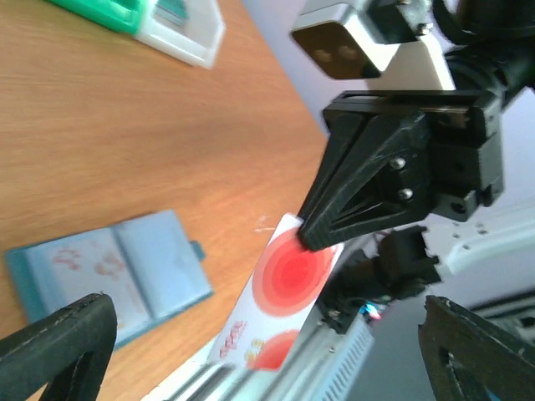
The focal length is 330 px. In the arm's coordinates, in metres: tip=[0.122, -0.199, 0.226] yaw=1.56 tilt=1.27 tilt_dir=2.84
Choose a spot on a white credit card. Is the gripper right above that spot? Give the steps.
White credit card: at (285, 284)
Where the gripper would land: (44, 399)
Offset right in the image ≈ 0.052 m
Offset up in the image ≈ 0.041 m
Image right, in the arm's axes = (cos(yaw), sin(yaw)) = (cos(1.56), sin(1.56)) = (0.011, 1.000)
Image up, in the arm's axes = (-sin(yaw), cos(yaw)) = (-1.000, 0.011)
Move = offset right × image right + offset up × image up = 0.052 × (0.011, 1.000) + 0.041 × (-1.000, 0.011) = (-0.040, 0.052) m
Target = tip + move = (0.122, -0.199) + (-0.040, 0.052) = (0.082, -0.147) m
Length of the move = √((-0.040)² + 0.052²) = 0.066 m
Lined up (within 0.02 m)? 0.066 ≥ 0.02, so no
